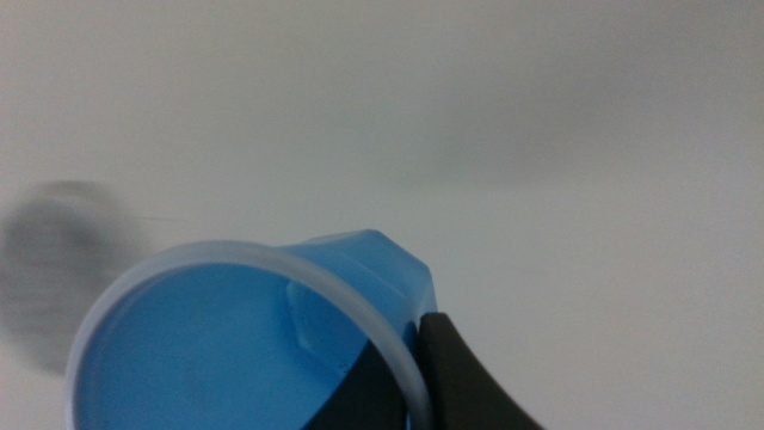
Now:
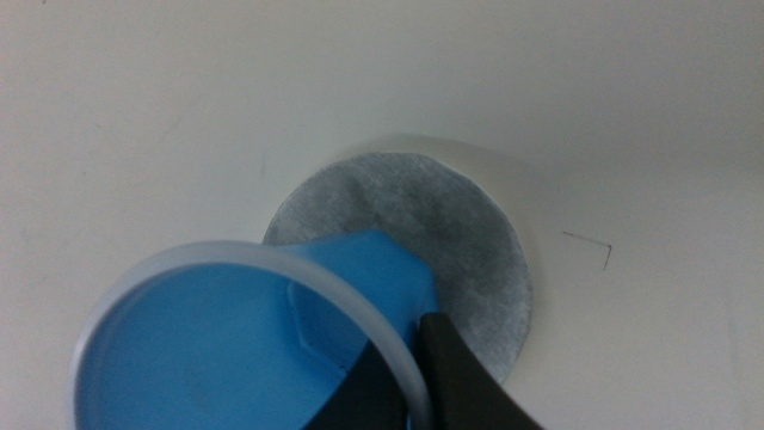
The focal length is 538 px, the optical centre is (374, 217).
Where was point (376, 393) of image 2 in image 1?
on the gripper
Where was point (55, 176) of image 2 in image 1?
out of view
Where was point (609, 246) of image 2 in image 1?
[185, 221]
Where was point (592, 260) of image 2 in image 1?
[179, 232]
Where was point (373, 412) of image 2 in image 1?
on the gripper
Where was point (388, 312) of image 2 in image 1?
moved
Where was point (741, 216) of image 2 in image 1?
[245, 182]
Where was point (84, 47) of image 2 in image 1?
out of view
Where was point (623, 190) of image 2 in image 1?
[184, 185]
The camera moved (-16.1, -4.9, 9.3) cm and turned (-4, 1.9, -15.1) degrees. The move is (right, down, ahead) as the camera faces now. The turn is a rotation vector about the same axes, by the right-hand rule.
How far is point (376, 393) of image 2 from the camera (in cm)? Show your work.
Match in image 1: it moves with the camera, so can't triangulate
Depth by eye ≈ 8.3 cm
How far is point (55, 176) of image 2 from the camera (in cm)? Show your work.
Match in image 1: out of view, so can't triangulate
Depth by eye ≈ 20.1 cm
